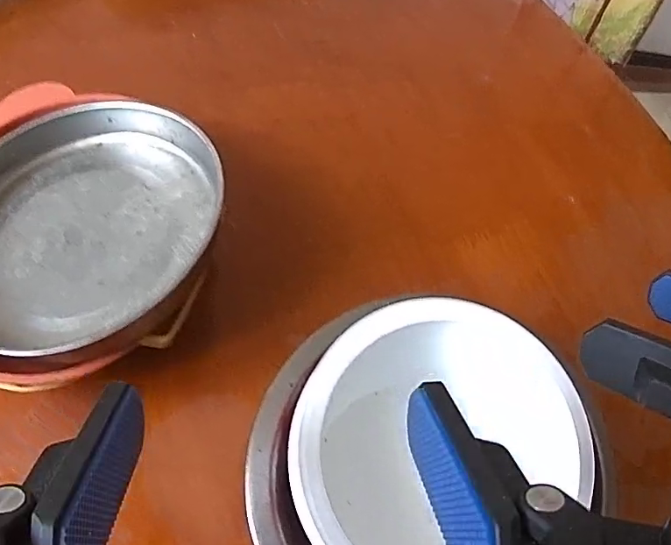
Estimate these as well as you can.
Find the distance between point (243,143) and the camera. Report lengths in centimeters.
30.2 cm
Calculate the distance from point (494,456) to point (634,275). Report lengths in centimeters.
28.4 cm
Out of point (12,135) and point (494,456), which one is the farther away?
point (12,135)
